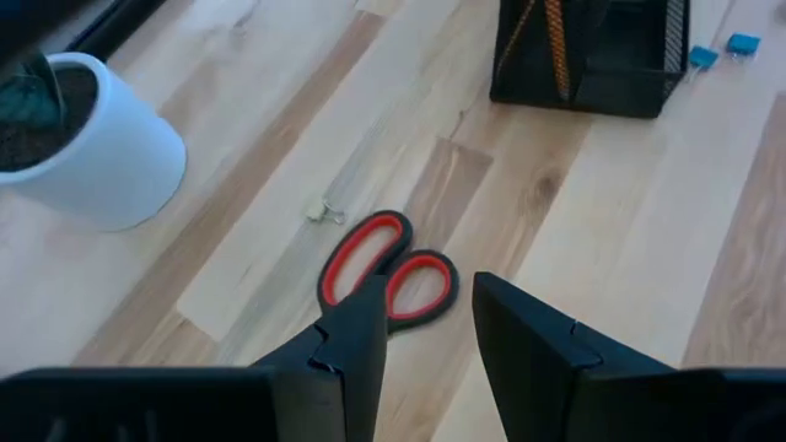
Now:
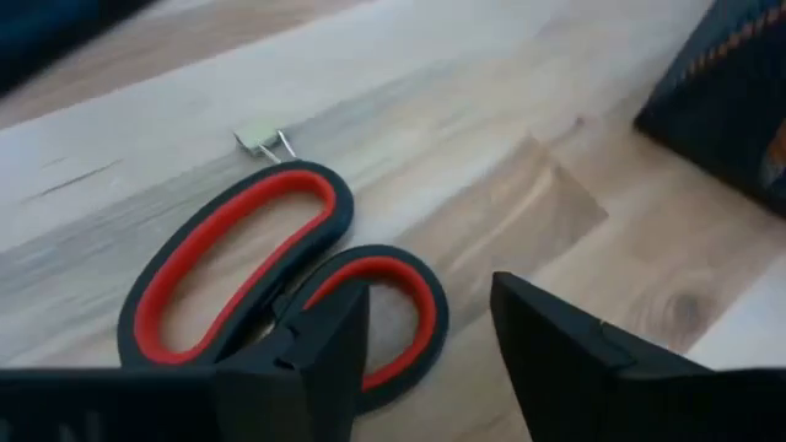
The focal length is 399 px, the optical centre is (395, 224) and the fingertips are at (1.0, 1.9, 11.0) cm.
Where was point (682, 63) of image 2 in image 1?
[500, 48]
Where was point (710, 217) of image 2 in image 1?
[544, 131]
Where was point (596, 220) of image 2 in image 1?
[487, 164]
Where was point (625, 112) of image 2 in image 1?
[484, 94]
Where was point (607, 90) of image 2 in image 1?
[470, 88]
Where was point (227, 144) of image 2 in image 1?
[301, 221]
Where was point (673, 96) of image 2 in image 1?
[502, 72]
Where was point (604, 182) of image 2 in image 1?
[485, 141]
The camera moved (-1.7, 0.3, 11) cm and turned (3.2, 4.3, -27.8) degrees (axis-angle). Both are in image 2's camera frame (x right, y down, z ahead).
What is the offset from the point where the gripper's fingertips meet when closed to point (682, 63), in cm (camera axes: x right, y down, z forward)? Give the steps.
Match in image 1: (500, 48)
Lens distortion: small
With the camera's turn undone = (500, 48) rotated by (-3.2, -4.3, 27.8) degrees = (529, 136)
Shift in x = 529 − 682 = -153 px
Pixels from centre = 529 − 395 = 134 px
Depth = (focal length × move right − pixels from centre × move ahead) ÷ shift = (399 × (-1.7) − 134 × 11) ÷ (-153) = (-678.3 − 1474) ÷ (-153) = -2152.3 ÷ (-153) = 14.1 cm
Right of the camera ≈ 10.3 cm
Down from the camera ≈ -5.8 cm
Offset = (right, down, depth) − fingertips = (10.3, -5.8, 14.1) − (1.0, 1.9, 11.0) = (9.3, -7.7, 3.1) cm
Between the fingers? no
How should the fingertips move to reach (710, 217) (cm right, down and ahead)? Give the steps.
Match in image 1: (544, 131)
Lens distortion: small
With the camera's turn undone = (544, 131) rotated by (-3.2, -4.3, 27.8) degrees = (531, 226)
Shift in x = 531 − 710 = -179 px
Pixels from centre = 531 − 395 = 136 px
Depth = (focal length × move right − pixels from centre × move ahead) ÷ shift = (399 × (-1.7) − 136 × 11) ÷ (-179) = (-678.3 − 1496) ÷ (-179) = -2174.3 ÷ (-179) = 12.1 cm
Right of the camera ≈ 9.7 cm
Down from the camera ≈ -0.2 cm
Offset = (right, down, depth) − fingertips = (9.7, -0.2, 12.1) − (1.0, 1.9, 11.0) = (8.7, -2.1, 1.1) cm
Between the fingers? no
